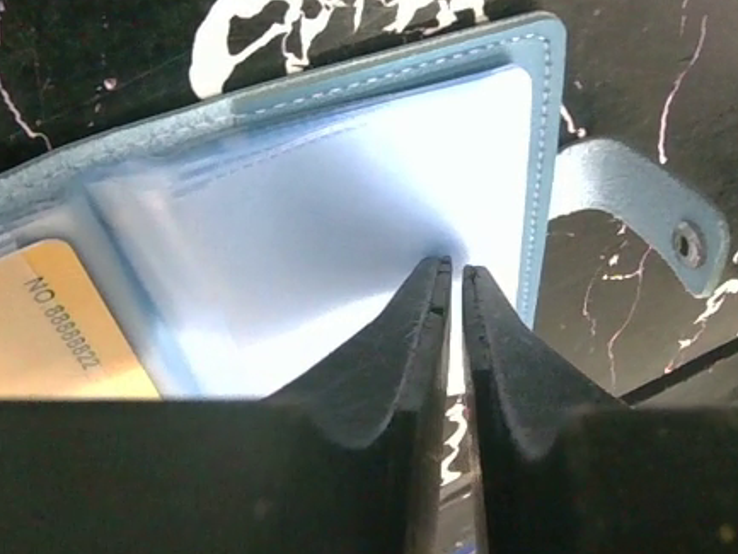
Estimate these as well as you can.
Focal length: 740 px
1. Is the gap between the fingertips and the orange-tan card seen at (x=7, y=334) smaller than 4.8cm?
no
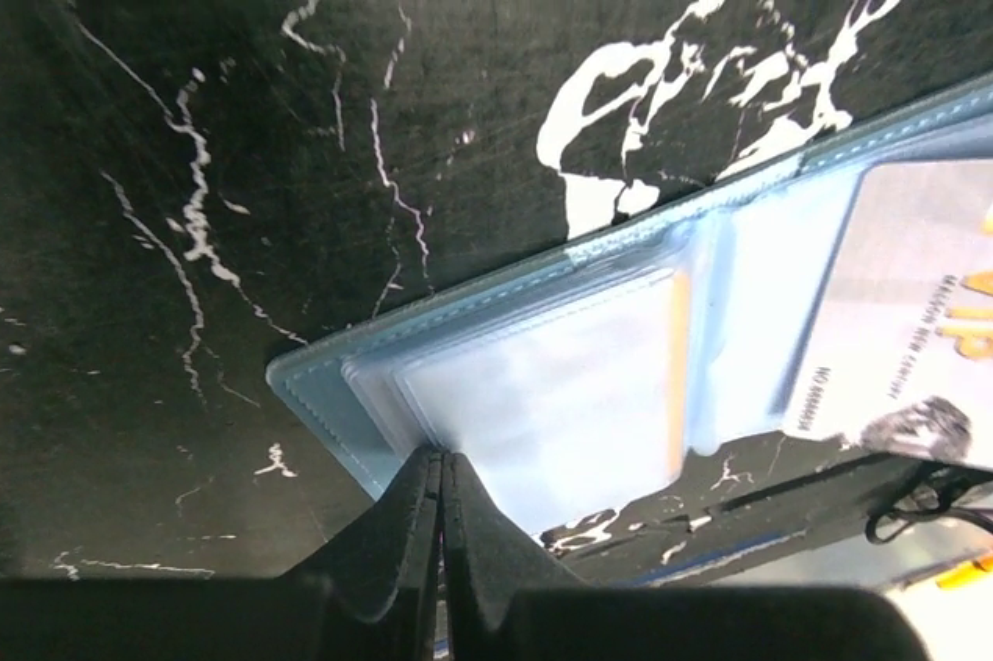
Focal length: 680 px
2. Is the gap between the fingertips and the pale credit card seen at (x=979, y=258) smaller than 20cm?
yes
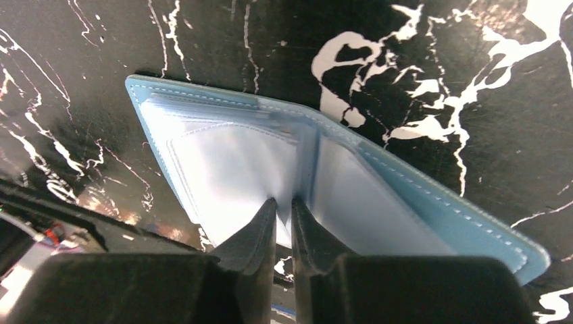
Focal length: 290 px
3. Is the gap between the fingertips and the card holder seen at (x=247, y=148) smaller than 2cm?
no
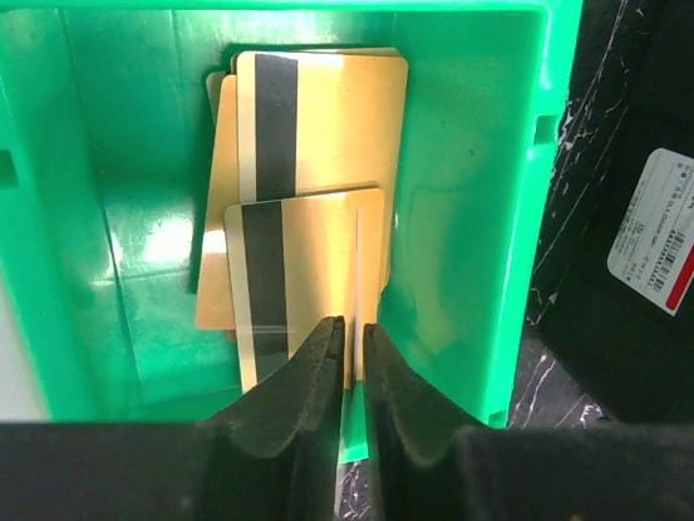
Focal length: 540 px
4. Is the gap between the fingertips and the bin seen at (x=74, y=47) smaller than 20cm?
yes
